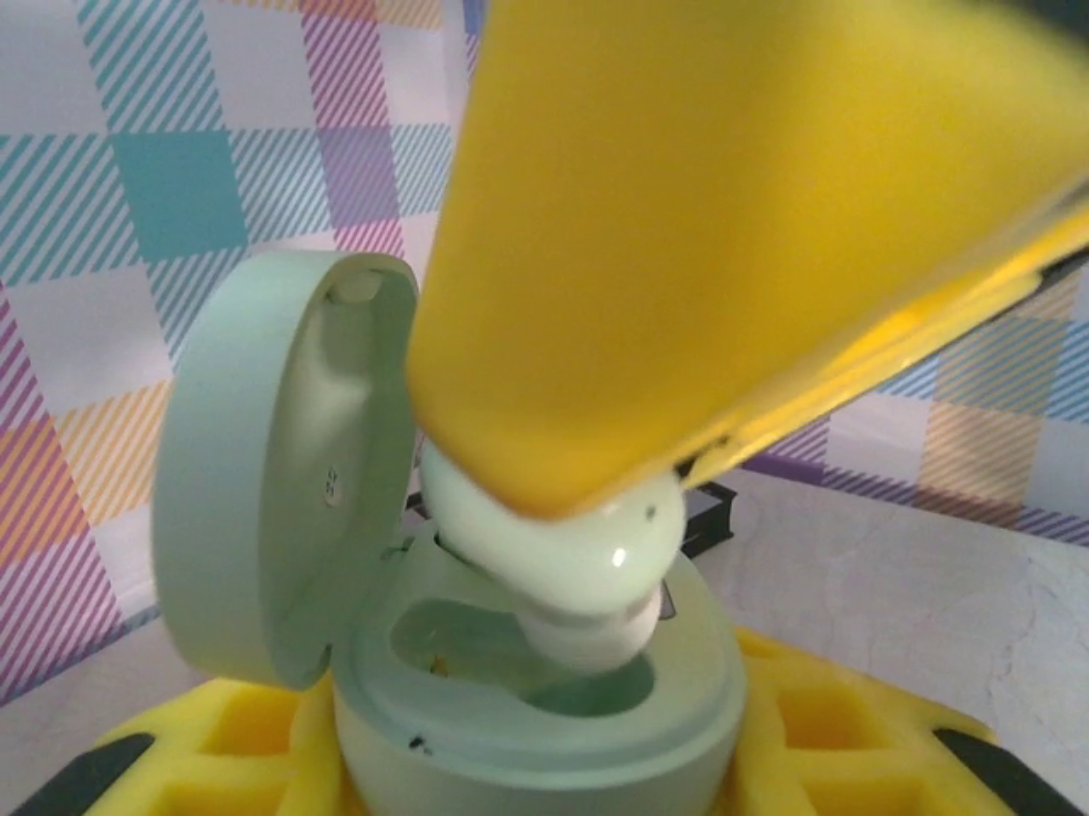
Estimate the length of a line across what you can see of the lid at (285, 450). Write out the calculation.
True size ≈ 3.7 cm
Edges: (248, 678), (319, 252)
Size in pixels = √((319 − 248)² + (678 − 252)²) = 432 px
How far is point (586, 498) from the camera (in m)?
0.043
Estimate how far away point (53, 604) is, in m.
0.467
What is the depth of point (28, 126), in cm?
41.2
